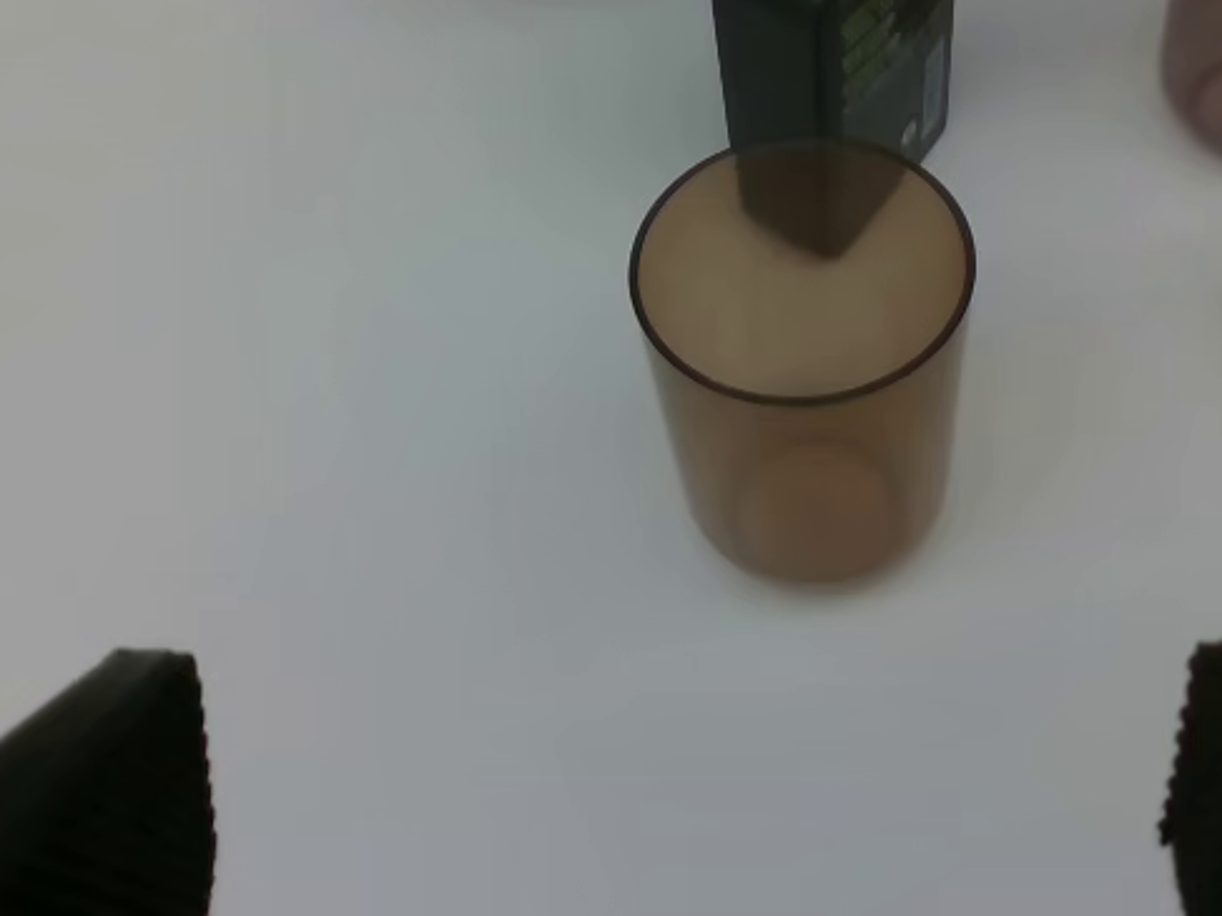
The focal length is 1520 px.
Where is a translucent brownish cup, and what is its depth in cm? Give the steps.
Pixel: (799, 269)
Endpoints: (802, 144), (802, 580)
Span in the image = 580 - 144 = 436 px
Physical span ≈ 10.4 cm
Depth = focal length · physical span / span in the image = 1520 · 10.4 / 436 = 36.3 cm
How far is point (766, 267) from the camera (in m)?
0.365
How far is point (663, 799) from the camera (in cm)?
35.3
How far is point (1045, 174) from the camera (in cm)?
44.6
